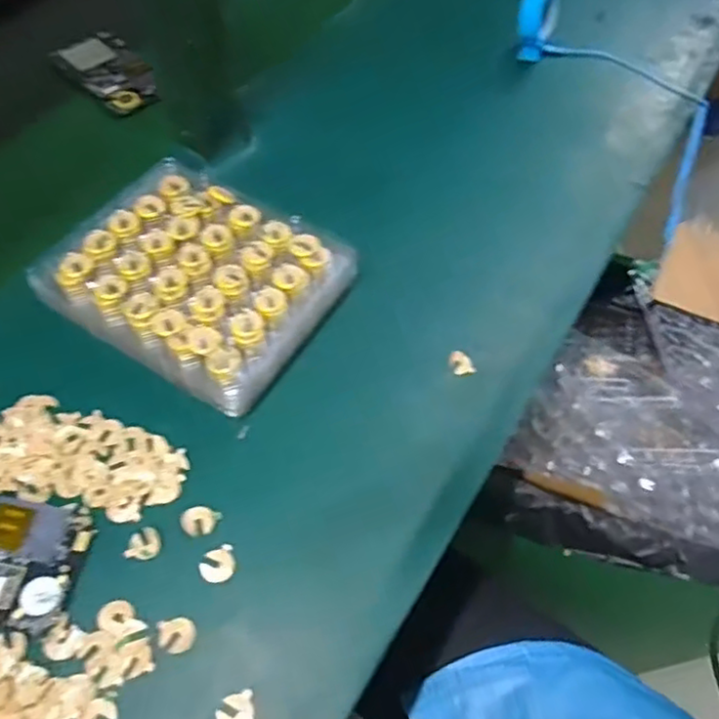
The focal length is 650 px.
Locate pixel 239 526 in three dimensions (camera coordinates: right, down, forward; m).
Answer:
(-0.070, 0.098, 0.384)

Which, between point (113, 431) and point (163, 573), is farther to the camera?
point (113, 431)

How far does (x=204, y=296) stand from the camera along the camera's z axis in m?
0.429

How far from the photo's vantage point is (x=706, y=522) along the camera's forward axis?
55.3 centimetres

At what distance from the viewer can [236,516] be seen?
387mm

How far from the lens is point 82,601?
0.357 metres

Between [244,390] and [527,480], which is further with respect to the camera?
[527,480]

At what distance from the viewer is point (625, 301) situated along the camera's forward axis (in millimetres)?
662

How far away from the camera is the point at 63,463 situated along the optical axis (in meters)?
0.400

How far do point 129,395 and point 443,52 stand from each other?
49.1 cm

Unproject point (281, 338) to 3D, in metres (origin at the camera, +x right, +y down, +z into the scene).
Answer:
(-0.052, -0.014, 0.436)

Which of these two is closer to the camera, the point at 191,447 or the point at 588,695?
the point at 191,447

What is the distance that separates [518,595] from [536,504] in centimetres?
11.9

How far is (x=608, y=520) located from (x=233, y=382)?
1.096 ft

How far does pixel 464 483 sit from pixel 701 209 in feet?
6.954

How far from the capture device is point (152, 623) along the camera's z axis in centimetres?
35.5

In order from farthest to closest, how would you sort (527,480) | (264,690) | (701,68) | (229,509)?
1. (701,68)
2. (527,480)
3. (229,509)
4. (264,690)

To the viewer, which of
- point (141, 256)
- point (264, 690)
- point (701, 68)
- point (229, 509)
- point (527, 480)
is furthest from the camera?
point (701, 68)

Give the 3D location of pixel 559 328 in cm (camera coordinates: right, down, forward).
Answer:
(14.0, -2.2, 45.8)

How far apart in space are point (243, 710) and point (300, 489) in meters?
0.123

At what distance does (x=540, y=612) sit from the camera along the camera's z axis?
0.624m

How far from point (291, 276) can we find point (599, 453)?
0.297 meters

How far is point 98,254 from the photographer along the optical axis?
0.445m
